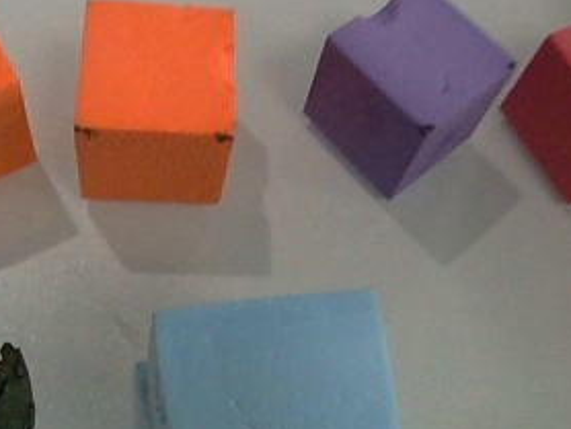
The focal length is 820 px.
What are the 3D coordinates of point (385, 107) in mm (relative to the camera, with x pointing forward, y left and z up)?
(333, -40, 44)

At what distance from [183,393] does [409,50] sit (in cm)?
19.2

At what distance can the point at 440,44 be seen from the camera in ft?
1.13

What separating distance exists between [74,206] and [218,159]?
7.3 cm

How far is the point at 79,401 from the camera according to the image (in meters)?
0.32

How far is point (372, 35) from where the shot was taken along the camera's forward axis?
0.34 meters

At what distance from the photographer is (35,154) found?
34.9cm

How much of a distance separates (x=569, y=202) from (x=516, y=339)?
76 millimetres

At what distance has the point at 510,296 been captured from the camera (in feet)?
1.20

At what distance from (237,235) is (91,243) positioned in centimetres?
6.2

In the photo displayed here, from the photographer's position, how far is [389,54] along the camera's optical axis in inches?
13.28

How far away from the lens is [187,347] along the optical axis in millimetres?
209

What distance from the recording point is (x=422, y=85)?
33.2 centimetres

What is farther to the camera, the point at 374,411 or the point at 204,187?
the point at 204,187

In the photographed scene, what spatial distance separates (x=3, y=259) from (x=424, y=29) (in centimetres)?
20.0

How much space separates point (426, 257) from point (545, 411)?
0.08m

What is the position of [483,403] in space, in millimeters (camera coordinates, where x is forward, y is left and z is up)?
(342, -81, -77)

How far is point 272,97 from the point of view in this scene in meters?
0.39

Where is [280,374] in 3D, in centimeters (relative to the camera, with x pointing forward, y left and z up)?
(21.0, 0.1, -4.0)
